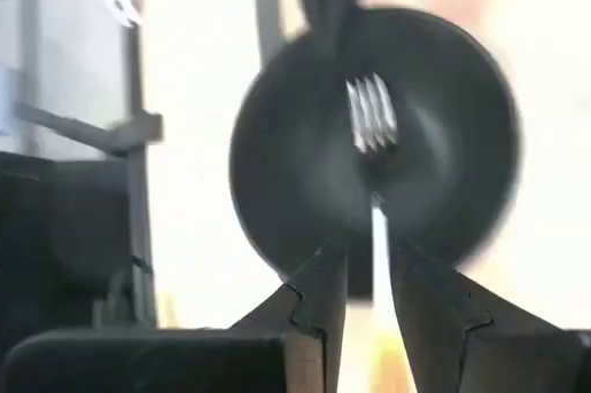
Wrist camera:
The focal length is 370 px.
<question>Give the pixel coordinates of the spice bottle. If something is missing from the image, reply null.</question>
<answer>null</answer>
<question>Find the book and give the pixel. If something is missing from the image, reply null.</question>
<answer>null</answer>
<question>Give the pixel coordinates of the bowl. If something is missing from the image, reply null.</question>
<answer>(x=309, y=198)</answer>
